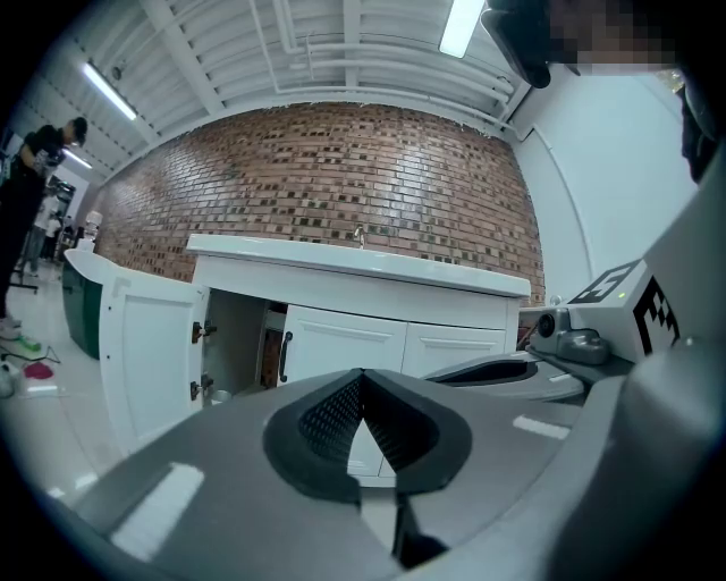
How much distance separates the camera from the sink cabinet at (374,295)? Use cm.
It's 40.1 cm away.
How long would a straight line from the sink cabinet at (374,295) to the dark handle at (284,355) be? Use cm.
Looks like 25.8 cm.
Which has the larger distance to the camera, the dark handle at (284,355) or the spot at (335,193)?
It would be the spot at (335,193).
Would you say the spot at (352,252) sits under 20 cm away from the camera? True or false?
False
